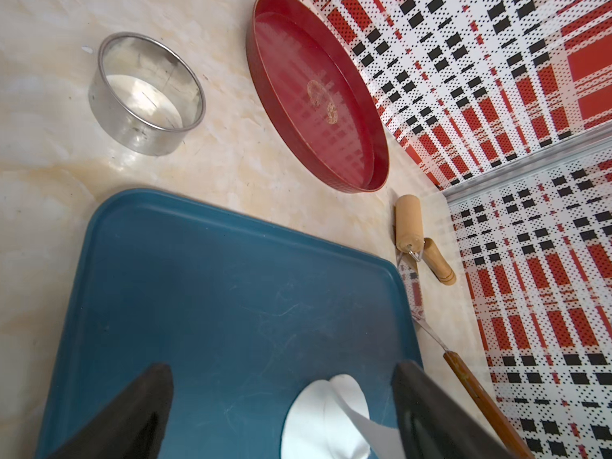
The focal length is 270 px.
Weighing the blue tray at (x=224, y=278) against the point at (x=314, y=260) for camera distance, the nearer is the blue tray at (x=224, y=278).
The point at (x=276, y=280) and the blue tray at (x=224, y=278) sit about 5.3 cm from each other.
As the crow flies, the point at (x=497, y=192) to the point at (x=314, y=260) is 72.2 cm.
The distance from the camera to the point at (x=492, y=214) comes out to 77.7 cm.
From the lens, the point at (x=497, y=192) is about 78.6 cm away.
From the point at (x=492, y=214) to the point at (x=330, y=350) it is 71.5 cm.
